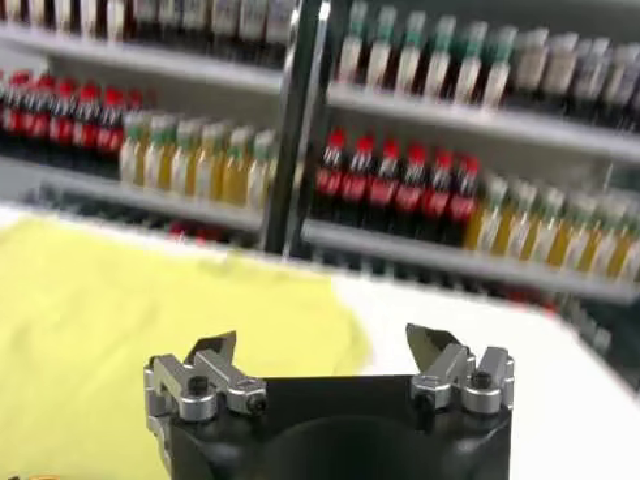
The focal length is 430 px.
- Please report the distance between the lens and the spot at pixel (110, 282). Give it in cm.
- 41.4 centimetres
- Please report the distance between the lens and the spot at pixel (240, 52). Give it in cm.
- 109.2 centimetres
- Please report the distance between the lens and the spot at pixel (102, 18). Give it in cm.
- 107.0 centimetres
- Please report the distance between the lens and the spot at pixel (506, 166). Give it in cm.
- 110.2 centimetres
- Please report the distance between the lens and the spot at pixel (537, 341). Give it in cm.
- 43.1 centimetres
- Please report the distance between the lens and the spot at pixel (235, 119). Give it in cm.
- 114.5 centimetres
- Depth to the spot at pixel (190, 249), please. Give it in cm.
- 50.0 centimetres
